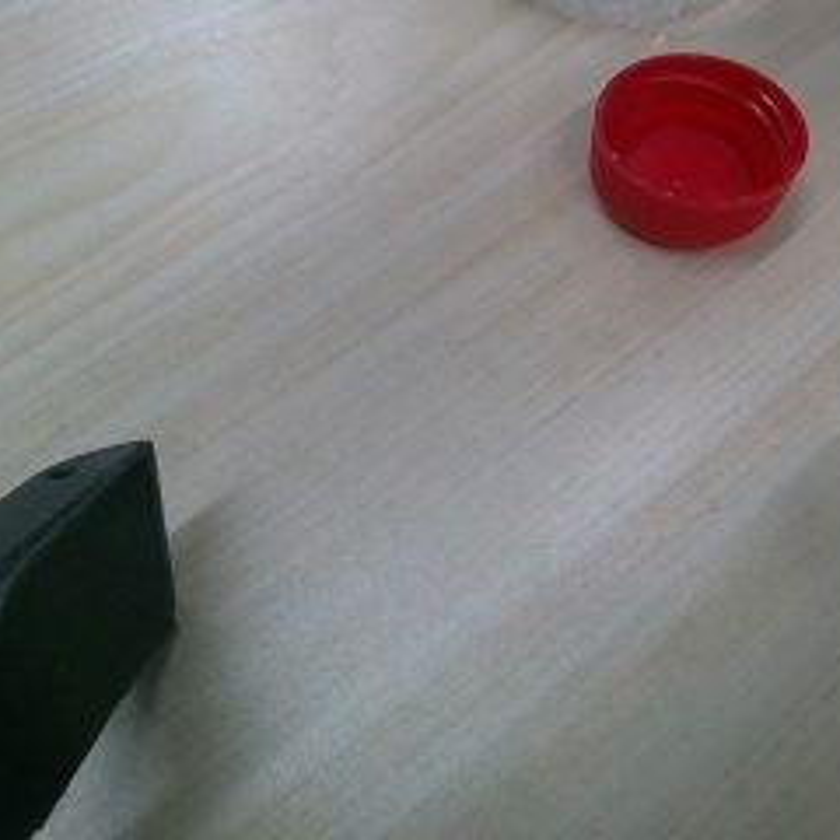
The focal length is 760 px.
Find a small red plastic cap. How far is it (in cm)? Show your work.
Position in the image: (698, 131)
Endpoints: (593, 150), (806, 150)
Span in the image = 806 - 593 = 213 px
Real span ≈ 3.3 cm
Depth = focal length · real span / span in the image = 760 · 3.3 / 213 = 11.8 cm
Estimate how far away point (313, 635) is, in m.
0.096
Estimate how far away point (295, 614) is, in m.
0.097
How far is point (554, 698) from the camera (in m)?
0.092
